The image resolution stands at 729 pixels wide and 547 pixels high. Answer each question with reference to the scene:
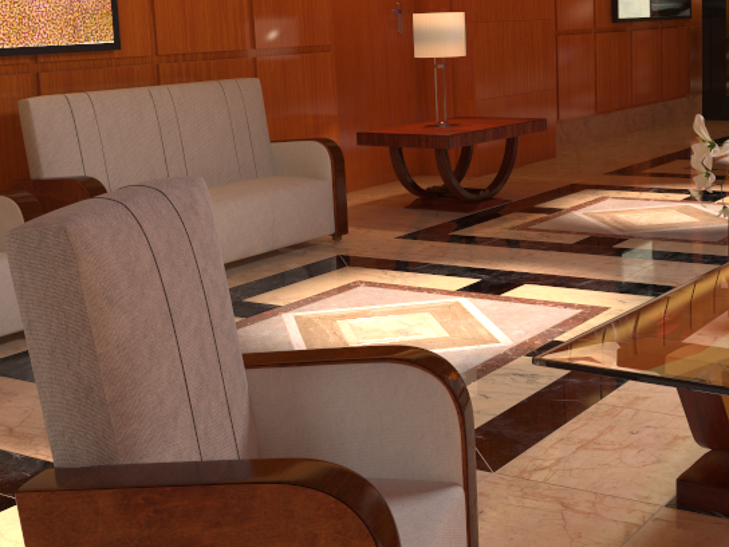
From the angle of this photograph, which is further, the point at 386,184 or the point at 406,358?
the point at 386,184

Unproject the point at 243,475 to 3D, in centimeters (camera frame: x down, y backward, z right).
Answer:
(29, -177, -17)

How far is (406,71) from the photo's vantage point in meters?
9.18

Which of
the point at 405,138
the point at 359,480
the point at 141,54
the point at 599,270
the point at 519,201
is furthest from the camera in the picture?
the point at 519,201

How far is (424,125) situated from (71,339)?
6148mm

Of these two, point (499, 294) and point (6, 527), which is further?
point (499, 294)

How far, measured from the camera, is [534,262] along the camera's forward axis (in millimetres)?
5985

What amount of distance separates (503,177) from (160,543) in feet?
20.8

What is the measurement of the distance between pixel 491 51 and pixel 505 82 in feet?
1.09

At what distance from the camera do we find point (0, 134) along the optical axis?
230 inches

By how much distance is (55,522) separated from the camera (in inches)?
72.3

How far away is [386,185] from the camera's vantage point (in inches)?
353

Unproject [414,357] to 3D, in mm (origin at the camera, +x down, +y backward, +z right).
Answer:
(163, -2340, 100)

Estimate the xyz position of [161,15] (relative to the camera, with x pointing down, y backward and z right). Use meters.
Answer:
(-1.42, -6.59, -1.11)

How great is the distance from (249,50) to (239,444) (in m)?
5.26

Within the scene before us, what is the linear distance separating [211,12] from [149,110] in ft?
3.35

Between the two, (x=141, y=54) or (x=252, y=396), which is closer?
(x=252, y=396)

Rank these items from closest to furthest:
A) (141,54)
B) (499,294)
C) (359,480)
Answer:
(359,480) < (499,294) < (141,54)

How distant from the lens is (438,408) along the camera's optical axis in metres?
2.31

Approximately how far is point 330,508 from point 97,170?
174 inches

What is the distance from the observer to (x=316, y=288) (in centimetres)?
565

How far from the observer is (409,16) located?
9.15m

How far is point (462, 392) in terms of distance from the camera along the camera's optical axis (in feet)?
7.73
